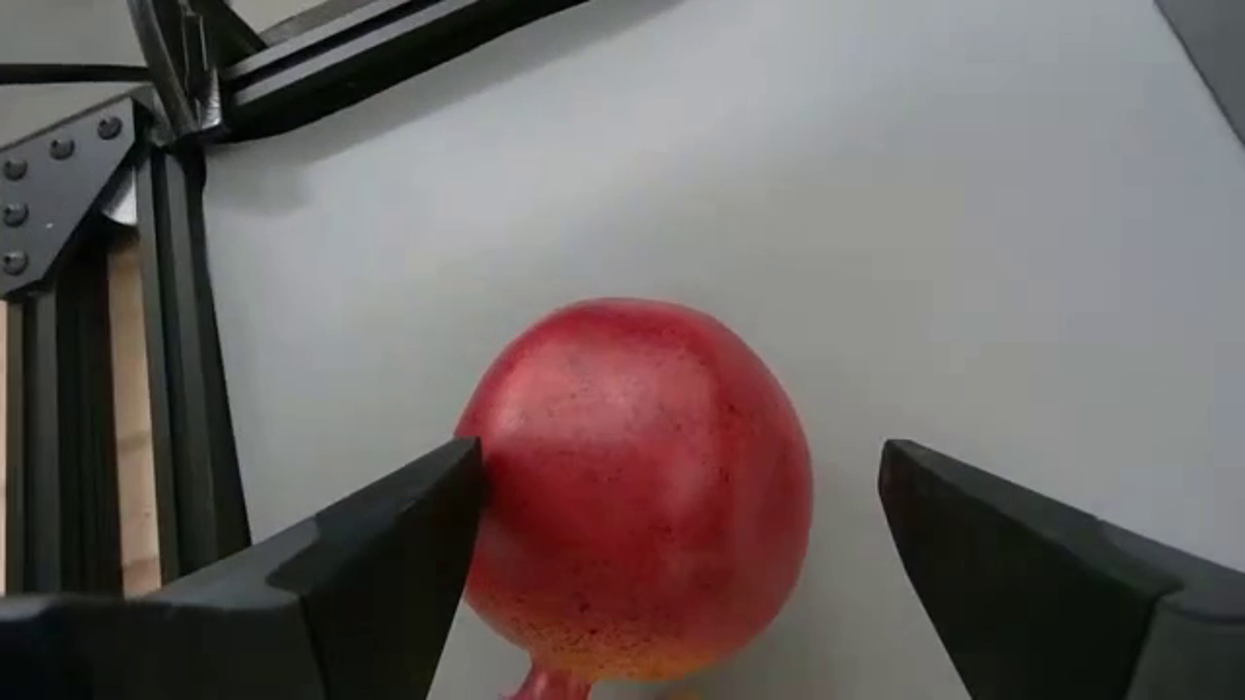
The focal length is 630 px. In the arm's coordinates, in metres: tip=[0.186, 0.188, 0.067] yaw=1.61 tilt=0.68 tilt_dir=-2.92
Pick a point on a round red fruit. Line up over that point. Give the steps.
Round red fruit: at (639, 485)
Going straight down, the gripper lands at: (686, 465)
Offset right in the picture ≈ -0.008 m
Offset up in the picture ≈ -0.005 m
Picture right, in the arm's axes = (cos(yaw), sin(yaw)) = (cos(1.61), sin(1.61)) = (-0.039, 0.999)
Picture up, in the arm's axes = (-sin(yaw), cos(yaw)) = (-0.999, -0.039)
Move = offset right · picture right + offset up · picture up = -0.008 · (-0.039, 0.999) + (-0.005) · (-0.999, -0.039) = (0.005, -0.008) m
New position = tip + move = (0.186, 0.188) + (0.005, -0.008) = (0.191, 0.180) m
Distance to move = √(0.005² + (-0.008)²) = 0.009 m
Lined up before the move (within 0.02 m)? 0.009 < 0.02, so yes
